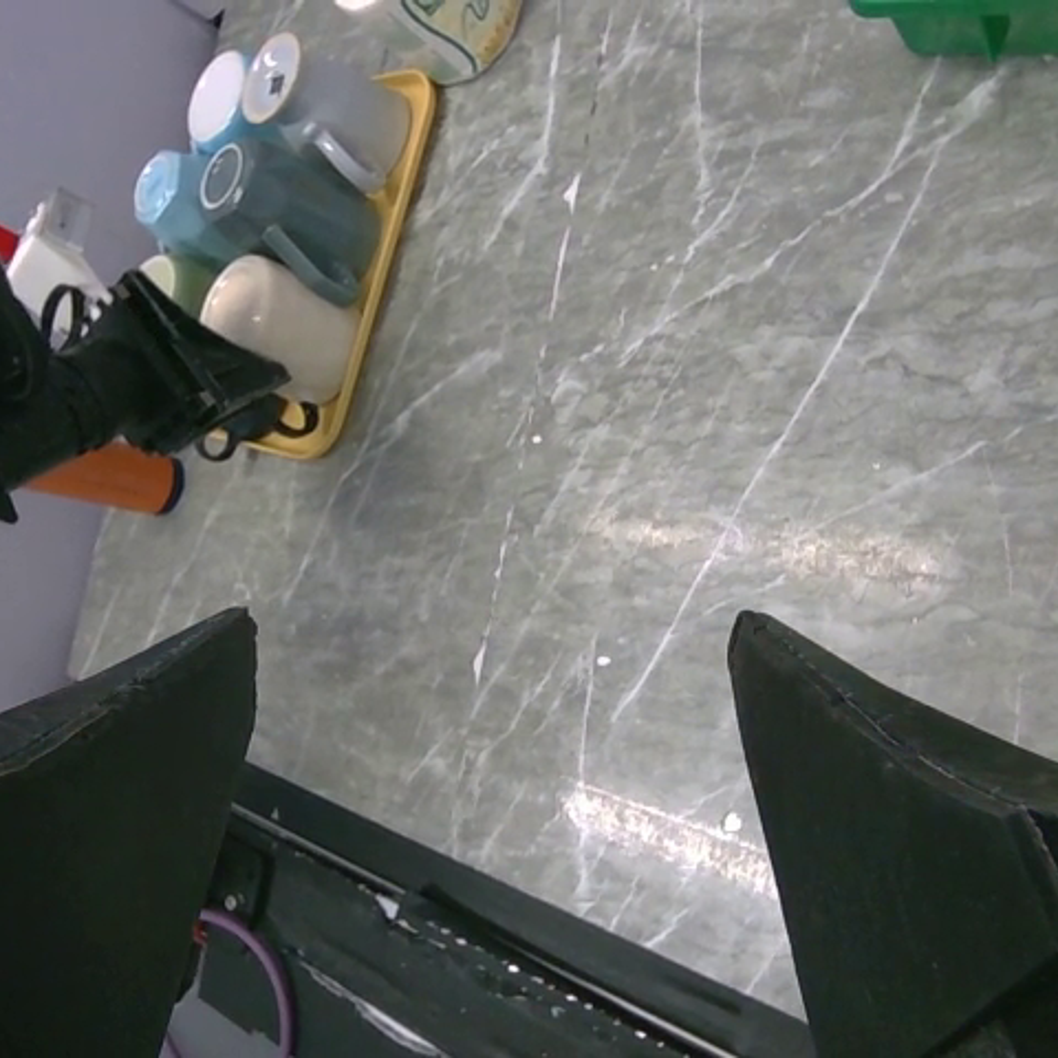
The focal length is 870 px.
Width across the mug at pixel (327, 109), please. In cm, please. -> 7.2 centimetres, roughly.
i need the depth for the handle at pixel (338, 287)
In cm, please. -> I'd estimate 61.5 centimetres.
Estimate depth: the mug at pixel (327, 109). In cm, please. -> Looks like 61.0 centimetres.
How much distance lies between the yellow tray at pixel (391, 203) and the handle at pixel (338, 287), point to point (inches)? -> Roughly 3.3 inches in a straight line.
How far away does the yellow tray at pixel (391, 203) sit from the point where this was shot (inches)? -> Looks like 25.4 inches.
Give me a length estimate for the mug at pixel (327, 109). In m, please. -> It's about 0.120 metres long.
